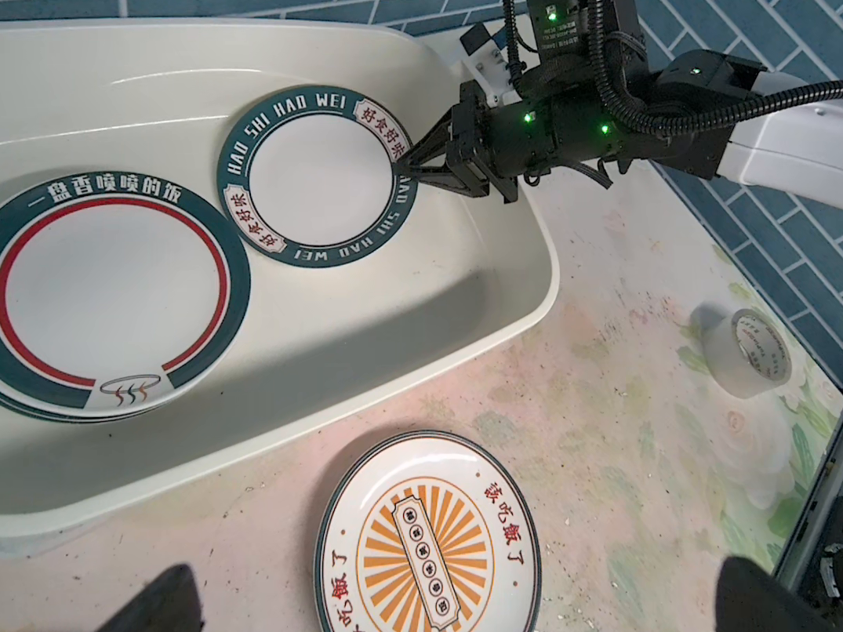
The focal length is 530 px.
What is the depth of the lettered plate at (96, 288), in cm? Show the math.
Real size ~ 18.0 cm
Edge pixels: (95, 171), (95, 420)
Apparent size = 420 - 171 = 249 px
Distance from the camera = focal length * real size / apparent size = 530 * 18.0 / 249 = 38.3 cm
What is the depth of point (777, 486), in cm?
59.5
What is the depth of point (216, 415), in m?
0.389
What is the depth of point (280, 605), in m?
0.356
